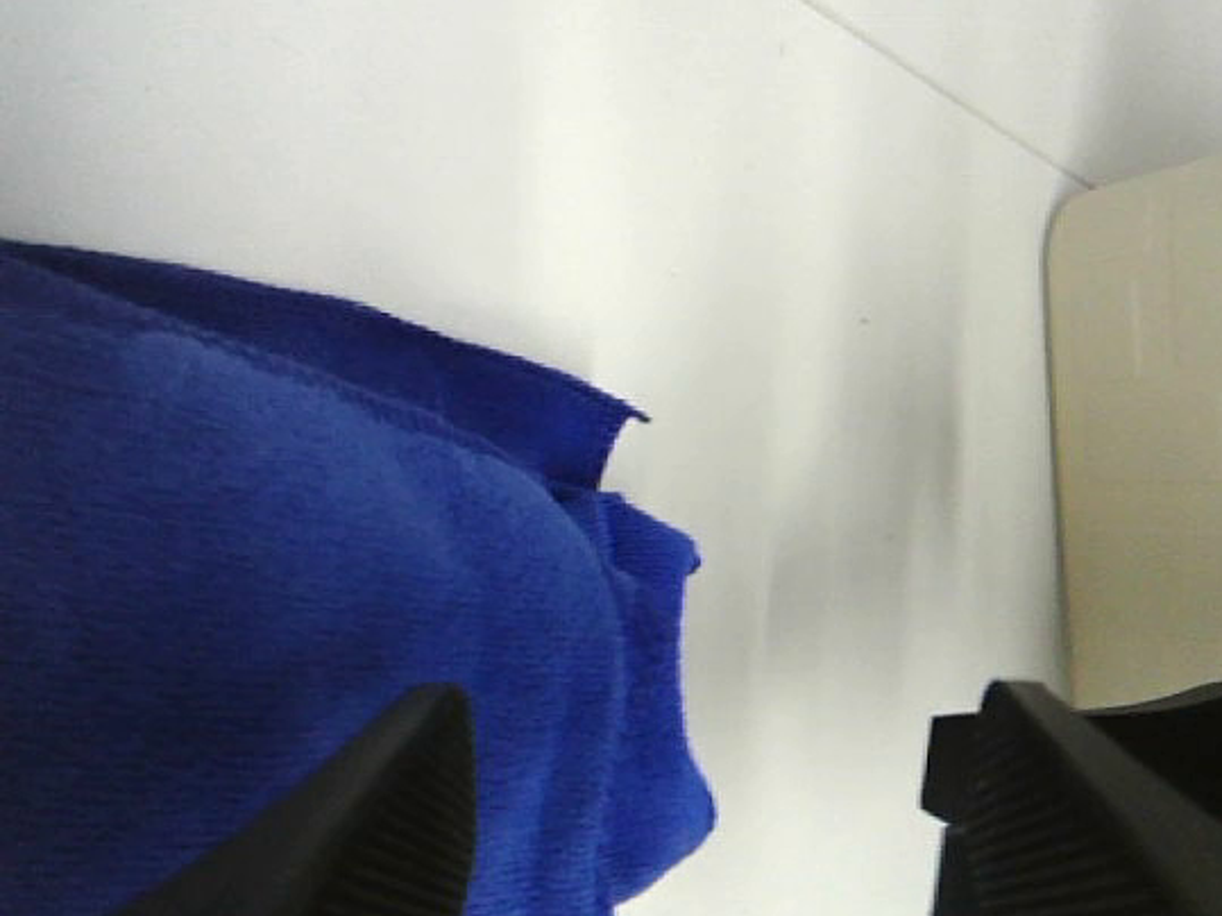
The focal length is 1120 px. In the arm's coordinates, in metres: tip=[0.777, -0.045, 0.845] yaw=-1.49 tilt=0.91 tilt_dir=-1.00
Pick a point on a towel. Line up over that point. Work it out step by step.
Towel: at (289, 509)
Going straight down, the gripper lands at: (206, 649)
Gap right in the picture ≈ -0.017 m, ignoring height (the point only appears right of the landing spot because of the viewpoint)
Gap up in the picture ≈ 0.025 m
Picture right, in the arm's axes = (cos(yaw), sin(yaw)) = (cos(-1.49), sin(-1.49)) = (0.081, -0.997)
Picture up, in the arm's axes = (-sin(yaw), cos(yaw)) = (0.997, 0.081)
Move = gap right × picture right + gap up × picture up = -0.017 × (0.081, -0.997) + 0.025 × (0.997, 0.081) = (0.024, 0.019) m
Target = tip + move = (0.777, -0.045) + (0.024, 0.019) = (0.801, -0.026) m
Length of the move = √(0.024² + 0.019²) = 0.031 m
Lined up before the move (within 0.02 m)? 0.031 ≥ 0.02, so no
